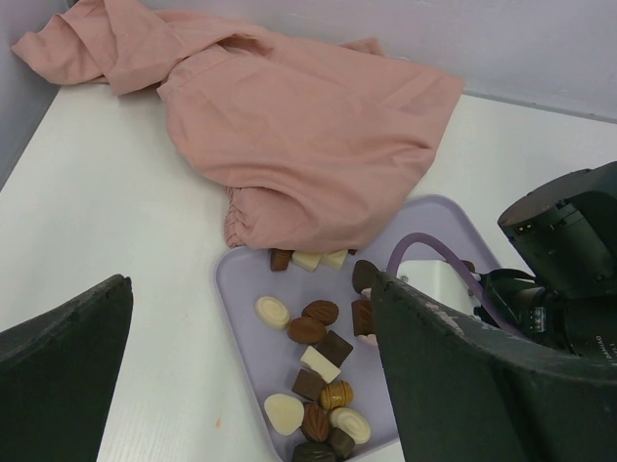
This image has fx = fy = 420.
[INFO] the lilac tray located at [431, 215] from gripper fingertips (centimetres): 41
[INFO] the pink cloth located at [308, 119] left/right from fingers (centimetres; use signs: + is left): -6
[INFO] lateral correction for the chocolate located at [323, 310] (centimetres; use signs: + is left): -7
[INFO] the pink cloth z distance from camera (centimetres): 49
